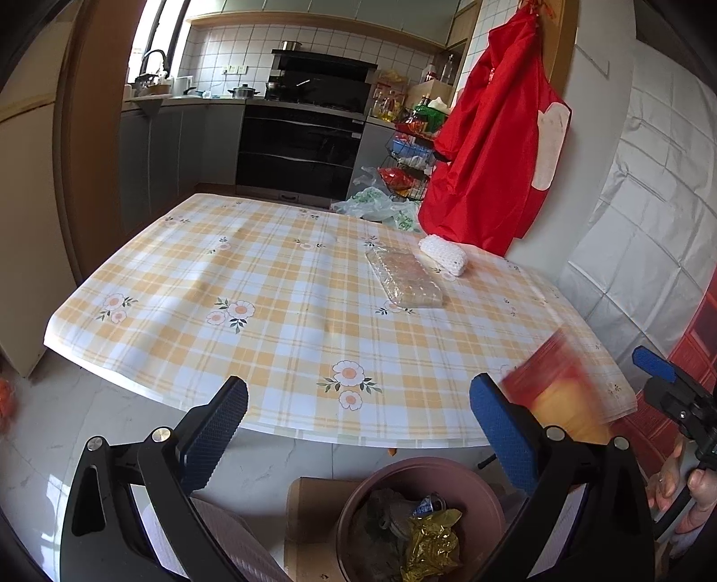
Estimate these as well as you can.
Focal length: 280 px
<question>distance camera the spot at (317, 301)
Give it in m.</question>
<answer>0.417 m.</answer>
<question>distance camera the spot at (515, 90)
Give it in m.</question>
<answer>0.499 m.</answer>
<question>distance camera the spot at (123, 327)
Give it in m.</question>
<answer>0.270 m.</answer>
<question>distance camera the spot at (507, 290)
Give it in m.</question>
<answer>0.634 m.</answer>
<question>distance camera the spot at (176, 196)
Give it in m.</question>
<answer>1.548 m.</answer>
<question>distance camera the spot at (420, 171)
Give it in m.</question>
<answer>1.405 m.</answer>
